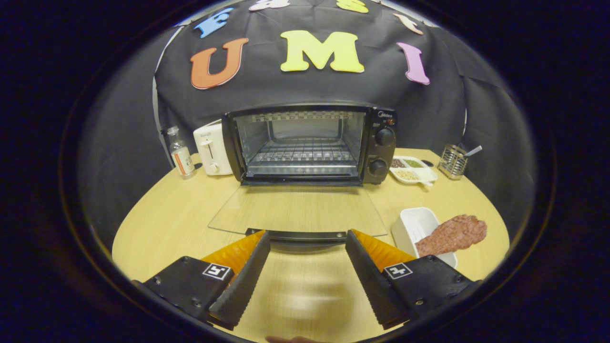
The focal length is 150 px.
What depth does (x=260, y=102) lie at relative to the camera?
1.809ft

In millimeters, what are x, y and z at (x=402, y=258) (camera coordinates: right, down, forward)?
(66, 69, 76)

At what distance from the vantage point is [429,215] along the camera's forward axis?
18.8 cm

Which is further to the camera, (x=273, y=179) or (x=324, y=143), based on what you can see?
(x=324, y=143)

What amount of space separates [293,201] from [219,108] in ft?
1.936

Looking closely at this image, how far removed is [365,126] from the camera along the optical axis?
258 mm

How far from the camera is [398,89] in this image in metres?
0.508

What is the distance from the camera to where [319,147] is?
1.436ft

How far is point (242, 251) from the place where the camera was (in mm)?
98

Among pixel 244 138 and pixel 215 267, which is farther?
pixel 244 138

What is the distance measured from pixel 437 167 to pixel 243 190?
0.640m

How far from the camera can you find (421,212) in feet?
0.658

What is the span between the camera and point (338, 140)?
1.574 ft

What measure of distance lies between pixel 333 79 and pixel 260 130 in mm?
399

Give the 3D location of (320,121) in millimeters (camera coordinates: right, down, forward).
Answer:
(37, -189, 464)

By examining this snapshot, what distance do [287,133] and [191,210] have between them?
0.389 metres

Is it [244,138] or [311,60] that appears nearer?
[244,138]

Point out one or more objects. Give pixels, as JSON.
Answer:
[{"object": "lowered glass door", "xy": [298, 209]}]
